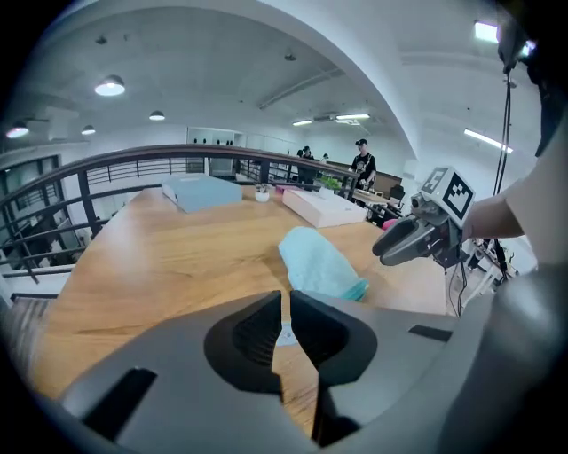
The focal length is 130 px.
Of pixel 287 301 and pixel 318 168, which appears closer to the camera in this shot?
pixel 287 301

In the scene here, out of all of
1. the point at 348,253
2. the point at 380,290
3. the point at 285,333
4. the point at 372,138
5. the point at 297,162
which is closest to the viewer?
the point at 285,333

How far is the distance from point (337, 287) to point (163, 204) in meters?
0.59

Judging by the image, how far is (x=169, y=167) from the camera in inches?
163.30

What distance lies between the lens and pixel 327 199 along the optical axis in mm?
545

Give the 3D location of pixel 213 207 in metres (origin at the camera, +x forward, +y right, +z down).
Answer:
(0.438, -0.253, -0.067)

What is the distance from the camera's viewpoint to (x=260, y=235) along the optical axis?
1.102 feet

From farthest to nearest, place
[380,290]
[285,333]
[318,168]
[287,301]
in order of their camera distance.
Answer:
[318,168] > [380,290] > [287,301] > [285,333]

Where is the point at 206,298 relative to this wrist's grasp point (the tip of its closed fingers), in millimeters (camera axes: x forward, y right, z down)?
(50, -120, 49)

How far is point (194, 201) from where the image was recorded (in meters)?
0.38

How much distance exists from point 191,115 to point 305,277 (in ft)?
21.65

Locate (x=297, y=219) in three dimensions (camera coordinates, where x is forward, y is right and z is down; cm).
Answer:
(46.9, 4.3, -2.3)

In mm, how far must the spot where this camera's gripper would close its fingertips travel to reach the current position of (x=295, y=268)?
115

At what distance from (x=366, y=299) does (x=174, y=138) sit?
7.02m

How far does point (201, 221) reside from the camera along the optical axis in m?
0.34

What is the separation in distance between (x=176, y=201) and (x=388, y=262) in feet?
1.97

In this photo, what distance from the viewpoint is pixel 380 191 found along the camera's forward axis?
421.4 cm

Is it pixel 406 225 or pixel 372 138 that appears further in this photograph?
pixel 372 138

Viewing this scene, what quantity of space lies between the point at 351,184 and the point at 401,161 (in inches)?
151.86

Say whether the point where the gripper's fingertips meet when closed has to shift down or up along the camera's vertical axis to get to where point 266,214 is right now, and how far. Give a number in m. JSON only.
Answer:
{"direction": "up", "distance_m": 0.095}

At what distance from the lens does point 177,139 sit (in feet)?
13.37

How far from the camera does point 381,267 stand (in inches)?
11.44

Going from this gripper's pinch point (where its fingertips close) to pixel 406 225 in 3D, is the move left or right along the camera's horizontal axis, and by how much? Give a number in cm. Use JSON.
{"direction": "right", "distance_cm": 22.2}

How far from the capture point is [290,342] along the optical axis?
132 millimetres

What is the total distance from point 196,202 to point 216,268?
0.922ft

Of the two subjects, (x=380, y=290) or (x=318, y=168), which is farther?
(x=318, y=168)

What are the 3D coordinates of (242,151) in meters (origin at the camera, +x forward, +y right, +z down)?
(0.781, -0.276, -0.486)
